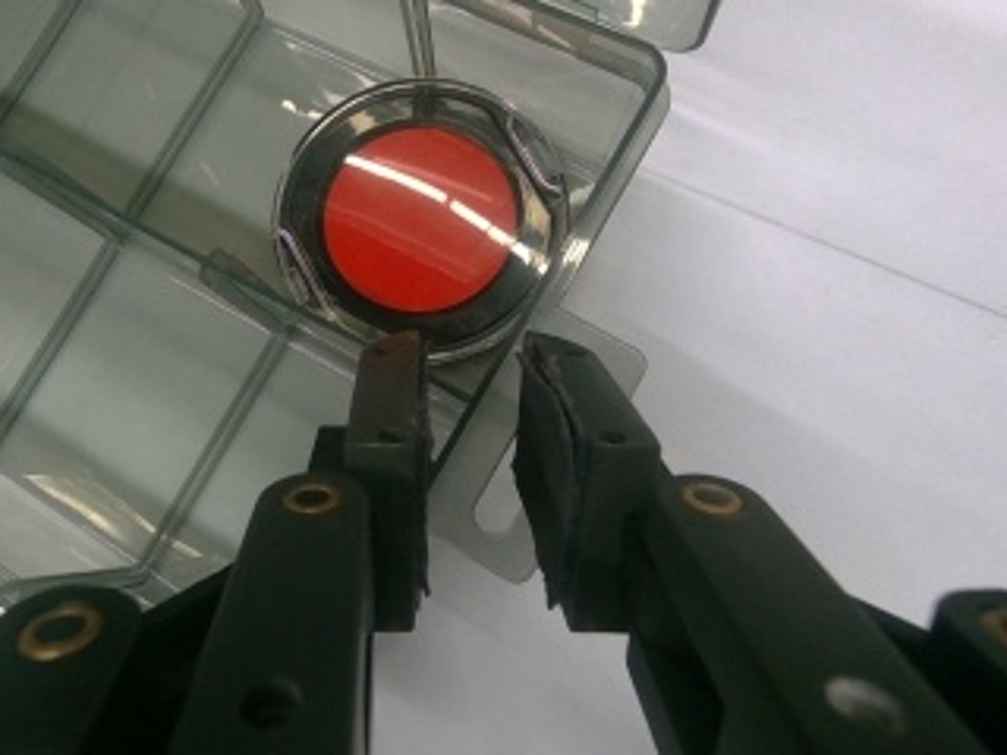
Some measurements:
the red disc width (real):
3.8 centimeters.
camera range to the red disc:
14.0 centimeters.
